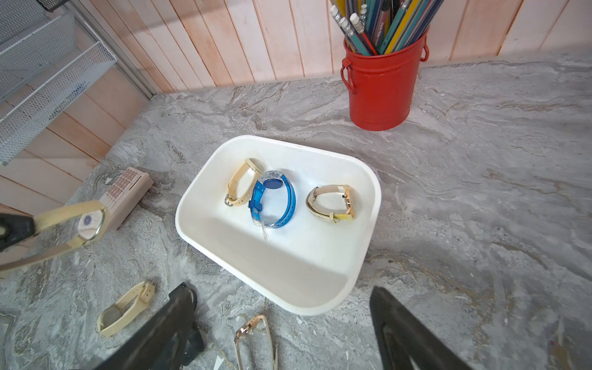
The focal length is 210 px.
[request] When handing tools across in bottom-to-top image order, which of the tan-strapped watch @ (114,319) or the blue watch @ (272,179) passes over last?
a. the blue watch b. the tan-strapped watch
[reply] a
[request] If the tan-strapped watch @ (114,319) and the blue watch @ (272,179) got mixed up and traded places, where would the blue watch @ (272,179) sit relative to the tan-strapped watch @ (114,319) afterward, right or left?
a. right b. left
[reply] b
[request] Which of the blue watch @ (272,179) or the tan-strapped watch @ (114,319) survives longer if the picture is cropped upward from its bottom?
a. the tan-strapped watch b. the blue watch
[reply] b
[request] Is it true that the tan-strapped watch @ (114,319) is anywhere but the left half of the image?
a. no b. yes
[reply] a
